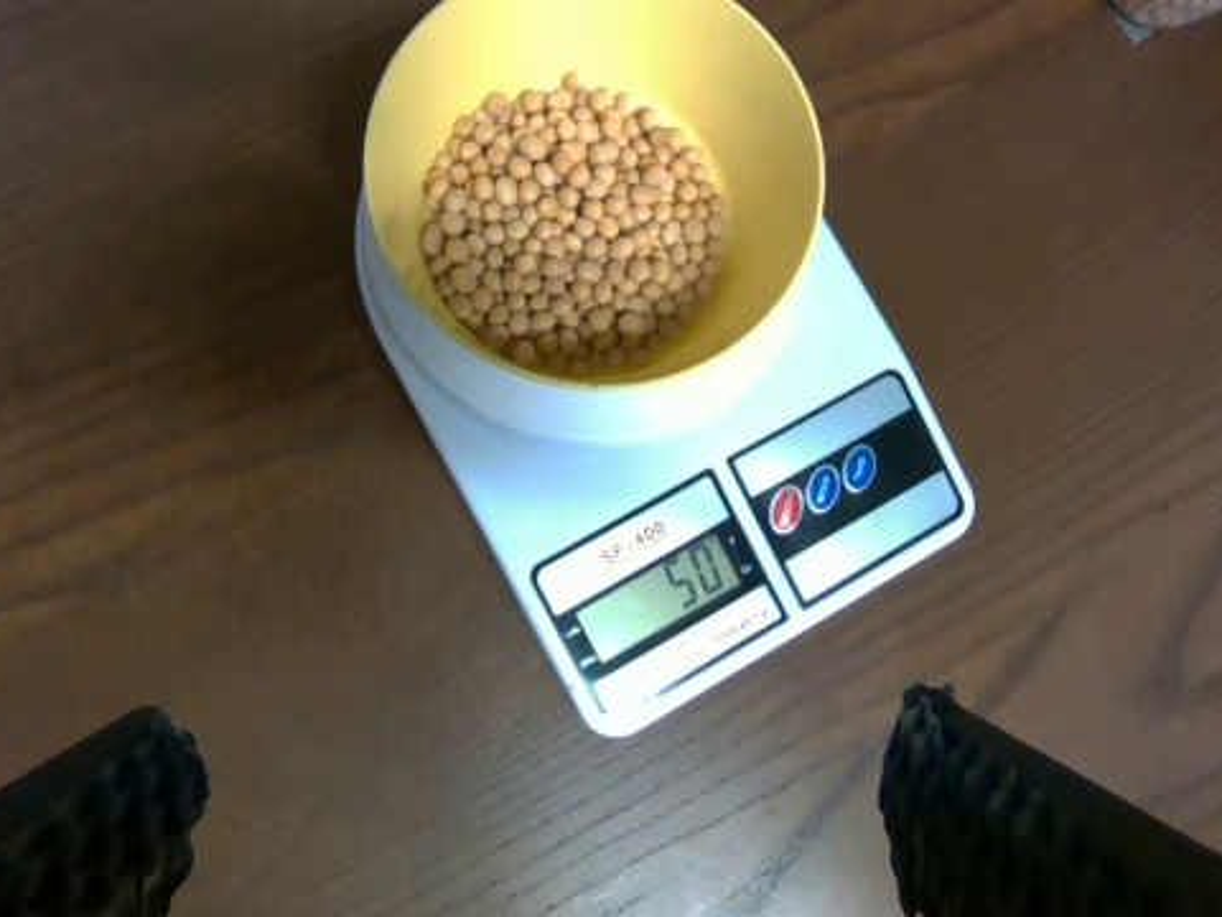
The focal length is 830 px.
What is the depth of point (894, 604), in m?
0.28
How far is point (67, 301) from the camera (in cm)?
27.8
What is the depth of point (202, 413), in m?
0.28
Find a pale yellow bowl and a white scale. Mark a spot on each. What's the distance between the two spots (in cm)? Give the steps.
Pale yellow bowl: at (681, 52), depth ≈ 23.7 cm
White scale: at (686, 543), depth ≈ 26.3 cm
Offset across the image ≈ 14.4 cm
Depth offset = 26.3 − 23.7 = 2.6 cm
Straight-line distance = √(offset across the image² + depth offset²) = √(14.4² + 2.6²) = 14.6 cm
